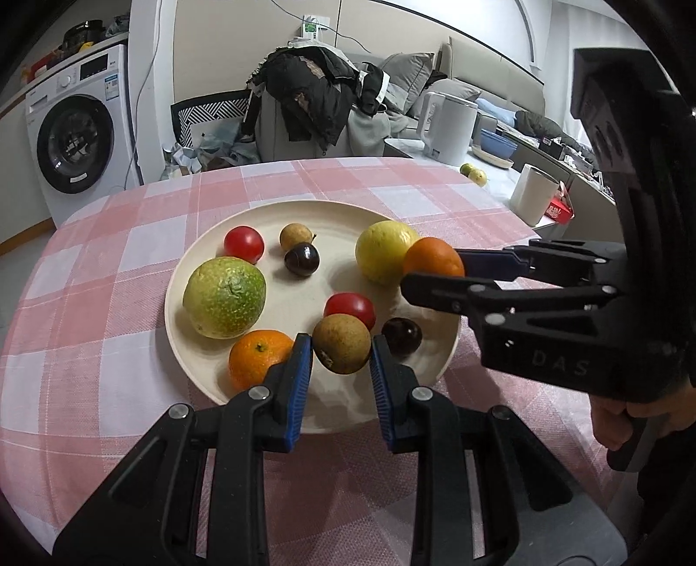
**I'm trying to figure out how much farther back the white kettle @ column 449, row 126 is than the white cup @ column 533, row 197. Any idea? Tell me briefly.**
By about 6.8 inches.

**Guess how far the yellow citrus @ column 382, row 250 is from the lens. Tell me briefly.**
Approximately 6.9 inches.

**Figure out whether the brown round fruit @ column 341, row 344 or pixel column 505, row 385 is nearer the camera. Tell me briefly.**
The nearer one is the brown round fruit @ column 341, row 344.

**i need the depth for the green citrus @ column 224, row 297
Tell me briefly.**
Roughly 5.0 inches.

**What distance separates pixel column 411, row 88 from the camera? Tell me briefly.**
Roughly 45.8 inches.

**In this picture, how far from the camera is pixel column 457, row 136? Tell me briefly.**
26.8 inches from the camera.

**Find the distance between the green citrus @ column 224, row 297 and the white kettle @ column 449, row 126. Tell me briefly.**
About 31.4 inches apart.

**Guess how far pixel column 443, row 218 is from the lens. Tell me briefly.**
It's 11.9 inches away.

